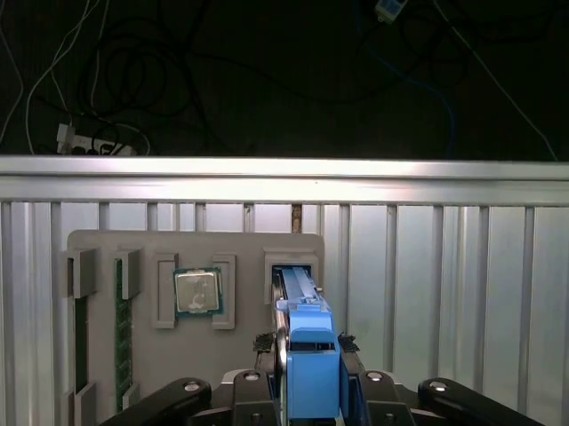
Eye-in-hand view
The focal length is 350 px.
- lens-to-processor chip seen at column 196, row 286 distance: 272 mm
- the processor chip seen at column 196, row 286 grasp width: 35 mm
